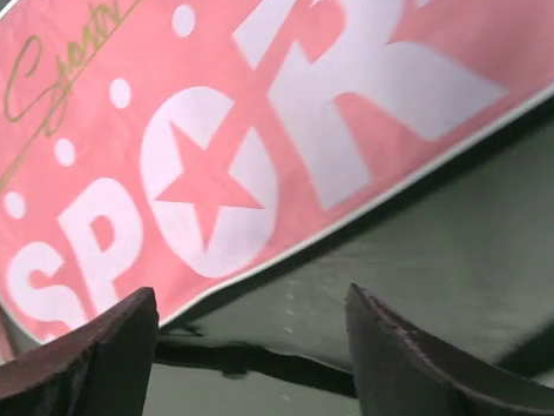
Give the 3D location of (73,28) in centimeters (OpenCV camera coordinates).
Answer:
(-12.4, -10.9, 28.0)

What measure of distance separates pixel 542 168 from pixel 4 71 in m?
0.33

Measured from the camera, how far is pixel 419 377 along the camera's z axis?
0.08 meters

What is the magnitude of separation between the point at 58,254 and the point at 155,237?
0.330 feet

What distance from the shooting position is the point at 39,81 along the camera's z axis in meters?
0.30

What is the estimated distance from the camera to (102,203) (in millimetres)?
298

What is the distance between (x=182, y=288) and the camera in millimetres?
271

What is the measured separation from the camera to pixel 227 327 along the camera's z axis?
10.91 inches

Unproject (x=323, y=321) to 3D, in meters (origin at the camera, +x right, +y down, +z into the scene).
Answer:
(0.024, 0.059, 0.239)

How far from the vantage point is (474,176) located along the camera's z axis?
0.613 feet

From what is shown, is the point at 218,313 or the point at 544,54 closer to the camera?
the point at 544,54

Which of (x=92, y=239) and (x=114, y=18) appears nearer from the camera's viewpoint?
(x=114, y=18)

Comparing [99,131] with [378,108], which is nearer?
[378,108]

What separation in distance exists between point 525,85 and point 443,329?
0.348 ft

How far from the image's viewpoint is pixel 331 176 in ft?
0.69

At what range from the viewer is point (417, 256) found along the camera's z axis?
0.20 m

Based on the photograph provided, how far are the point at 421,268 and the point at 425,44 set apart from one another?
93 millimetres
